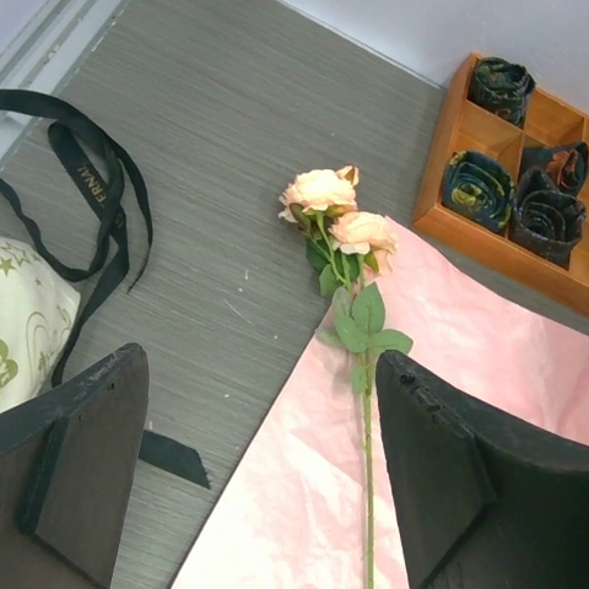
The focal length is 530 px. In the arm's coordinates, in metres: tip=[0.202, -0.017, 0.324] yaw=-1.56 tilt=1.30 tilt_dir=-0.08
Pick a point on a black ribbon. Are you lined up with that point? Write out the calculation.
Black ribbon: at (172, 457)
Where the gripper would land if lowered vertically: (146, 470)
Offset right in the picture ≈ 0.019 m
Offset up in the picture ≈ 0.011 m
Picture right, in the arm's axes = (cos(yaw), sin(yaw)) = (cos(-1.56), sin(-1.56)) = (0.011, -1.000)
Picture up, in the arm's axes = (-sin(yaw), cos(yaw)) = (1.000, 0.011)
Move = offset right × picture right + offset up × picture up = 0.019 × (0.011, -1.000) + 0.011 × (1.000, 0.011) = (0.011, -0.019) m
Target = tip + move = (0.202, -0.017) + (0.011, -0.019) = (0.213, -0.036) m
Distance to move = √(0.011² + (-0.019)²) = 0.022 m
Lined up (within 0.02 m)? 0.022 ≥ 0.02, so no
